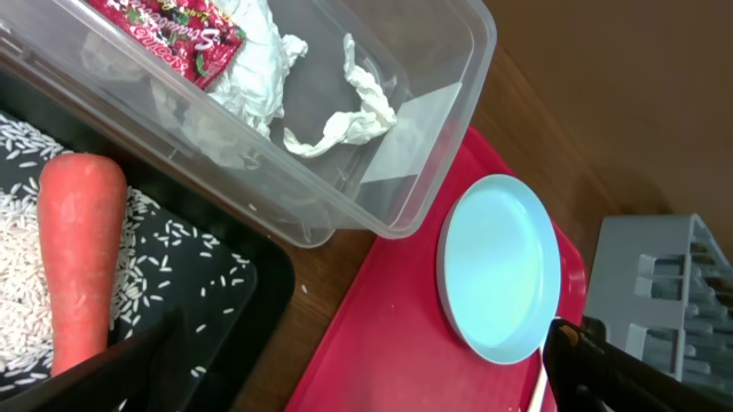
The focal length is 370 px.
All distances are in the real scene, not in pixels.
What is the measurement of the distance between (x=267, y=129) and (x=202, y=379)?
16.3 centimetres

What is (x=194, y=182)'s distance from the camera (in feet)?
0.764

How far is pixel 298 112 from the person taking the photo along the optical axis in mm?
278

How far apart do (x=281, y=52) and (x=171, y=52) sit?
0.217 ft

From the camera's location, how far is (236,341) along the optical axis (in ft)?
0.751

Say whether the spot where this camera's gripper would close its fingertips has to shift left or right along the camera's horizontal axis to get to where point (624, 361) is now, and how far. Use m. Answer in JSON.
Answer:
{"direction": "right", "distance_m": 0.049}

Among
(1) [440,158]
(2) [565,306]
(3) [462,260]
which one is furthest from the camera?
(2) [565,306]

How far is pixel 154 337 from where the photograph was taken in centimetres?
8.1

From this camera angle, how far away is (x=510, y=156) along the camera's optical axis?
1.409ft

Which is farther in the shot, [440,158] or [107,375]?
[440,158]

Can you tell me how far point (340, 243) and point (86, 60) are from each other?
192 mm

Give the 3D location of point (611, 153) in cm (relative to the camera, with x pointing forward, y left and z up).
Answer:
(50.8, -33.7, 7.4)

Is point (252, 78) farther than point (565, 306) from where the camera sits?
No

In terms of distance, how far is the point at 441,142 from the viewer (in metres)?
0.227

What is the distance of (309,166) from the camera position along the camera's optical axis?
278 mm

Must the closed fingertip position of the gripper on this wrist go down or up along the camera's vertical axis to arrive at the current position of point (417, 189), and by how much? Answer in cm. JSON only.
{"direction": "up", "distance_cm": 4.4}

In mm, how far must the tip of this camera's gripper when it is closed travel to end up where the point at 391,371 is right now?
231

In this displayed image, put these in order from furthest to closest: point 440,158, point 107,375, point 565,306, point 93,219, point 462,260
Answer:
1. point 565,306
2. point 462,260
3. point 440,158
4. point 93,219
5. point 107,375

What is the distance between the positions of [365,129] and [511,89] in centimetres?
25.6

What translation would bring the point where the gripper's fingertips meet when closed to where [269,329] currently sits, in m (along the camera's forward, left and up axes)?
(0.120, 0.056, -0.037)

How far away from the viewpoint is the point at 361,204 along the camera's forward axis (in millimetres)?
258

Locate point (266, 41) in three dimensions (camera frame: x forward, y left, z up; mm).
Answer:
(234, 64, 105)

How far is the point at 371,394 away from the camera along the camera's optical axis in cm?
29.0

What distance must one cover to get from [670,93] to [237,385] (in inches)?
19.99

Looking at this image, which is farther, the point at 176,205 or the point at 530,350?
the point at 530,350

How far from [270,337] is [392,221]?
0.097 m

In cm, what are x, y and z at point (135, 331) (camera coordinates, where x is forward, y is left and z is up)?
(20.8, 13.1, -7.0)
